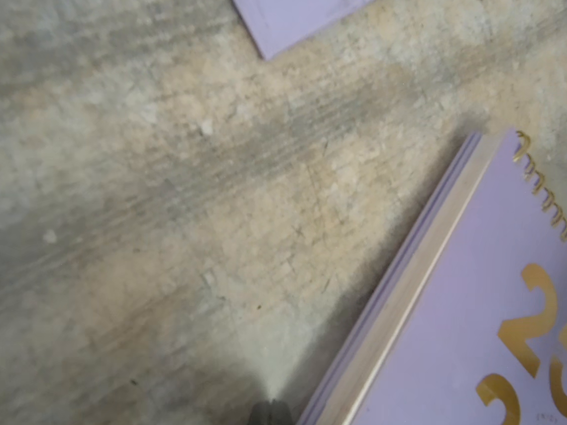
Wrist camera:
Does the spot at pixel 207,374 sit beyond the 37 mm mark from the camera?
[A] No [B] Yes
[B] Yes
How far is the spot at pixel 253,359 from where the picture was taken?
[A] 95 mm [B] 59 mm
[A] 95 mm
Please verify whether the lens is less than 100 mm from the spot at pixel 112,322.
[A] Yes [B] No
[A] Yes
